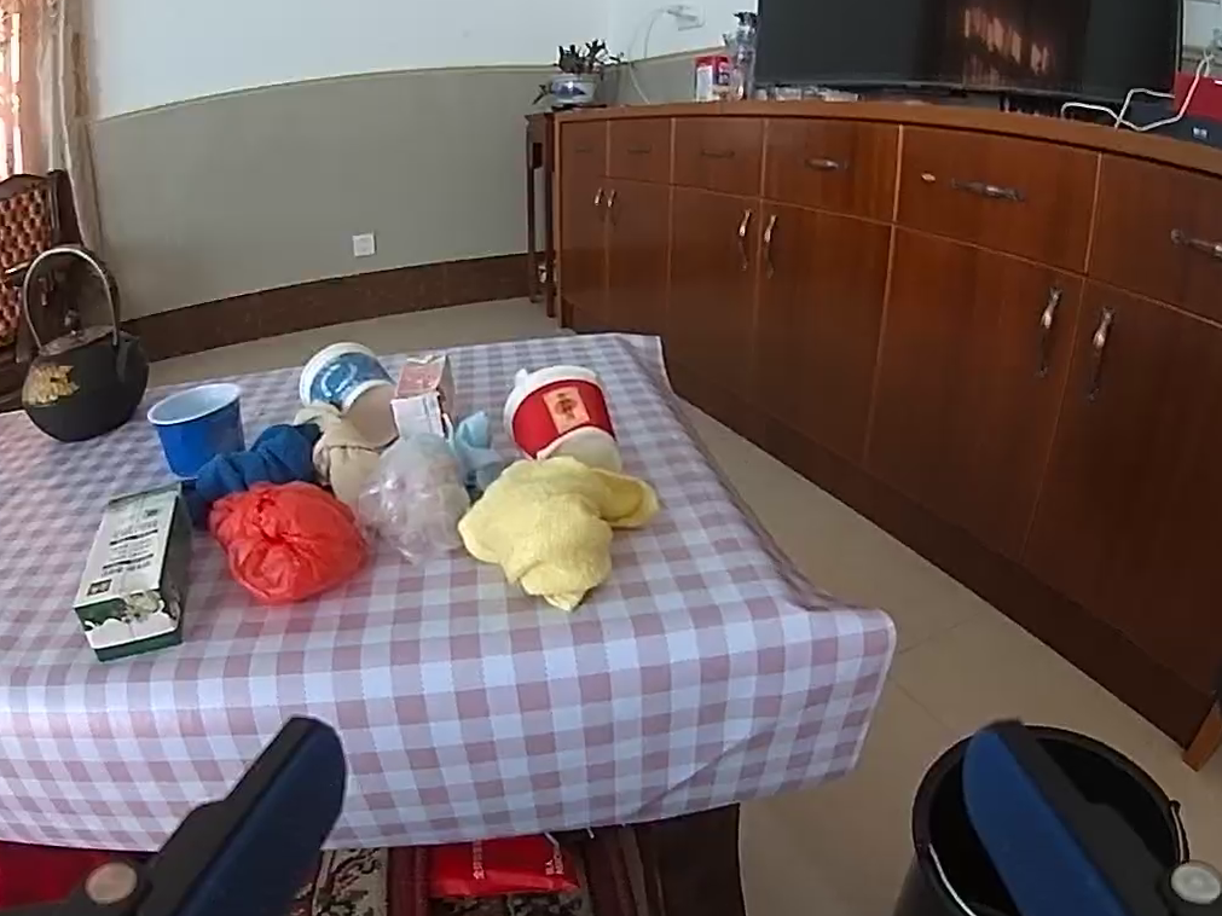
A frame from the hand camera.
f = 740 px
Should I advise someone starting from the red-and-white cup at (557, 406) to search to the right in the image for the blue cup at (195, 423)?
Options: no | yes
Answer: no
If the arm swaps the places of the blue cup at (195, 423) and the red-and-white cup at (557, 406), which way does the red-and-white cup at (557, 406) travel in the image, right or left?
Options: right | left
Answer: left
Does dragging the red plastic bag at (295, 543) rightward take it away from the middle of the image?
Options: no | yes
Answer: no
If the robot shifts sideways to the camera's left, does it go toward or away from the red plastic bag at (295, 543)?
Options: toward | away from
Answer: toward
